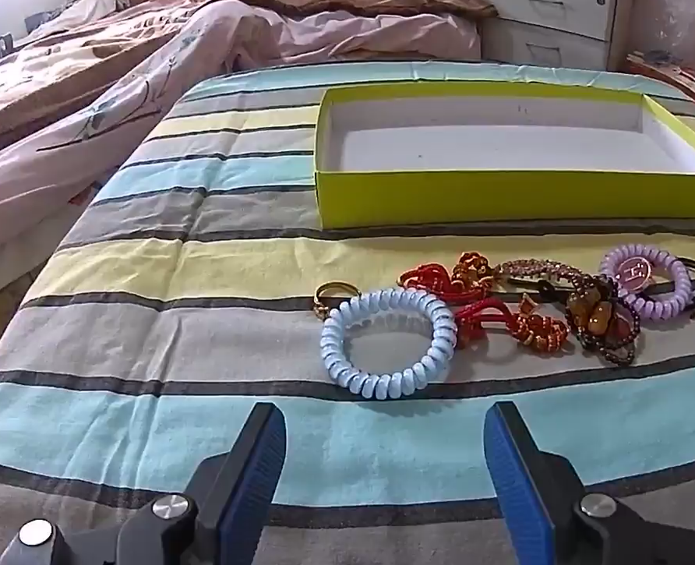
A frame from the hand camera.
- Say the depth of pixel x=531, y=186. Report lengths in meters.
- 0.240 meters.
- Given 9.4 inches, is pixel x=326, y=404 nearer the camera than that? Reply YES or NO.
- YES
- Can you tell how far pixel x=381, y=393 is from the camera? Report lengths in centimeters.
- Roughly 17.3 centimeters from the viewpoint.
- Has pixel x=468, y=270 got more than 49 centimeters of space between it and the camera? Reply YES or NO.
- NO
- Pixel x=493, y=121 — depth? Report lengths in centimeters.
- Close to 35.8 centimeters.
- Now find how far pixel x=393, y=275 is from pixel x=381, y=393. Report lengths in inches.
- roughly 2.9 inches
